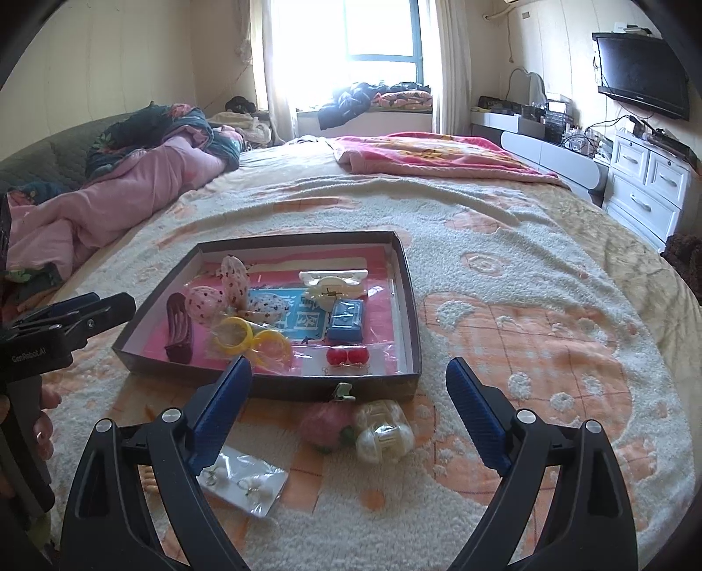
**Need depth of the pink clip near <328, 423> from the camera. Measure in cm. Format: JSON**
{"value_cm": 15.9}

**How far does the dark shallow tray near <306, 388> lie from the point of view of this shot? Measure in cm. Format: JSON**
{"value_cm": 18.3}

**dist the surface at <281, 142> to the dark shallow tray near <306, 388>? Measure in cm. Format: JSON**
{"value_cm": 253.3}

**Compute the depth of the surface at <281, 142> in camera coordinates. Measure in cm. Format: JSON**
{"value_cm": 219.4}

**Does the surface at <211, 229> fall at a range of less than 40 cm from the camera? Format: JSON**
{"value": false}

